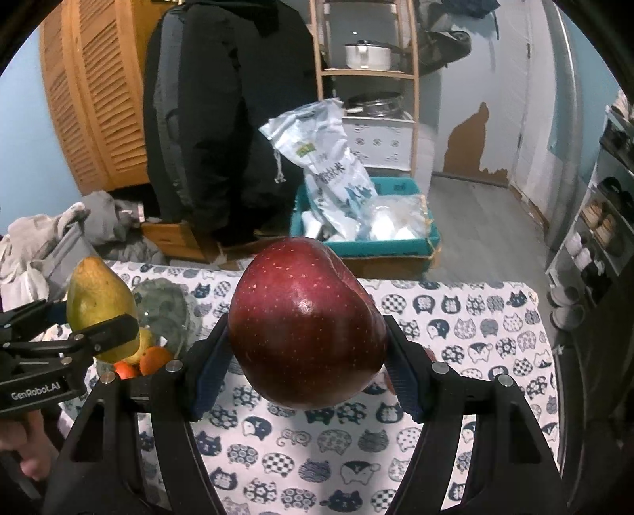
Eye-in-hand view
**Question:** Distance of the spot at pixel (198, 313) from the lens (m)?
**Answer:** The spot at pixel (198, 313) sits about 0.406 m away.

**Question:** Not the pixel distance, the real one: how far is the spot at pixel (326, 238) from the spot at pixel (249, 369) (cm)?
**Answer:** About 54.8 cm.

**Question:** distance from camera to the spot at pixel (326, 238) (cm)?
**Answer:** That's 62.5 cm.

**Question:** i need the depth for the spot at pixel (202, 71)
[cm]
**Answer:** Maybe 42.4 cm.

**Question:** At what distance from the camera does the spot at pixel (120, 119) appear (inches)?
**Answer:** It's about 22.4 in away.

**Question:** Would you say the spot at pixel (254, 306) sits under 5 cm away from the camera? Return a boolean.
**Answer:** false

